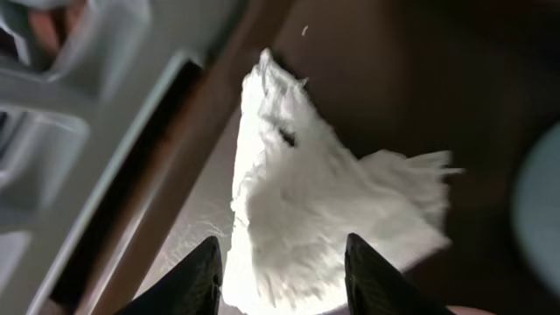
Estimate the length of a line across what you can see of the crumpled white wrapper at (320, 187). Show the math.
Actual size ≈ 10.5 cm
Edges: (233, 179), (447, 200)
Size in the image = √((447 - 233)² + (200 - 179)²) = 215 px
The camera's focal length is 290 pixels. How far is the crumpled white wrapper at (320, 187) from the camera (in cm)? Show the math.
Depth = focal length × actual size / size in the image = 290 × 10.5 / 215 = 14.2 cm
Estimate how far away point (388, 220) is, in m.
0.129
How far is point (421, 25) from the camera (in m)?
0.139
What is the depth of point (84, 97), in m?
0.088
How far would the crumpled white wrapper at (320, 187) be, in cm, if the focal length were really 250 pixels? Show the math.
Depth = focal length × actual size / size in the image = 250 × 10.5 / 215 = 12.2 cm
